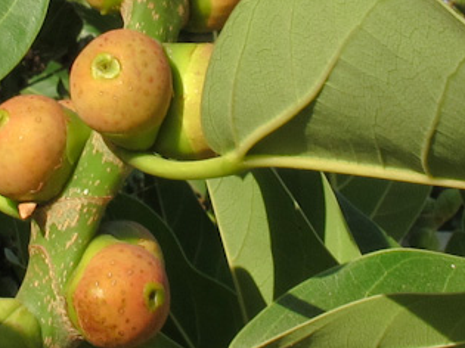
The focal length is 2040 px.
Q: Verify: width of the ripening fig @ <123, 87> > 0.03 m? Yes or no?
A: No.
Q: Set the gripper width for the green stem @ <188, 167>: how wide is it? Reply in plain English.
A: It's about 0.003 m across.
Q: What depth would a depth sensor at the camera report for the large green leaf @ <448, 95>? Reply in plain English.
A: It's roughly 0.309 m from the lens.
